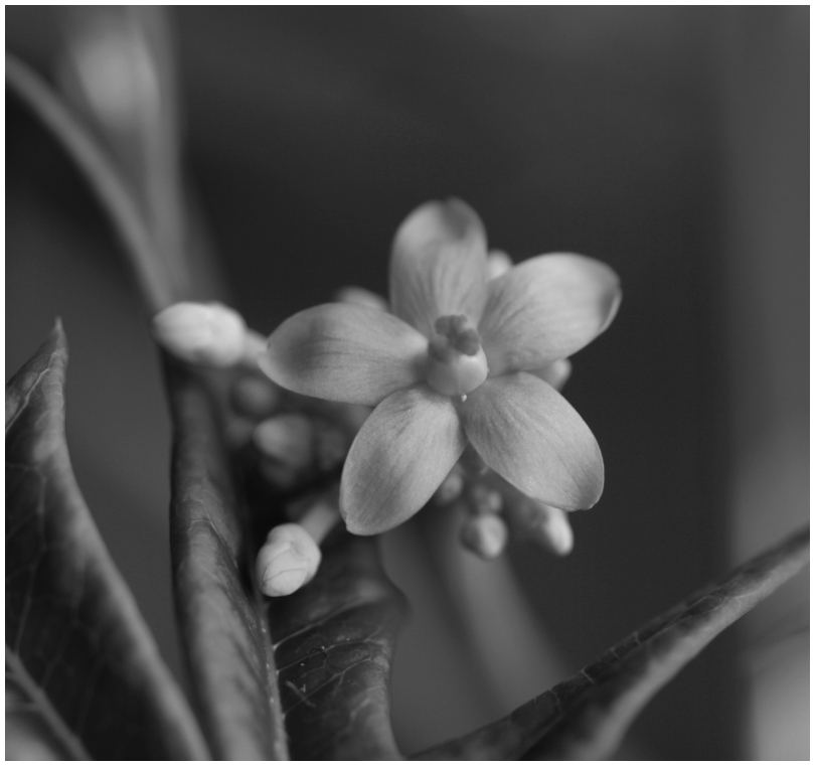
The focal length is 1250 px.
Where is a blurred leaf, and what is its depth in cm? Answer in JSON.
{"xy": [218, 585], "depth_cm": 4.6}
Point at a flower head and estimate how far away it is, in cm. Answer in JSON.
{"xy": [455, 368], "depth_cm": 5.1}
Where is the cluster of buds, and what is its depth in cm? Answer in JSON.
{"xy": [325, 444], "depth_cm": 5.6}
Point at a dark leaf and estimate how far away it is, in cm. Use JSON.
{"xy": [72, 603], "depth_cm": 4.4}
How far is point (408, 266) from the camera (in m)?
0.05
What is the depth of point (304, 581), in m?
0.05
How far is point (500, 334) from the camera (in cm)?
5.3
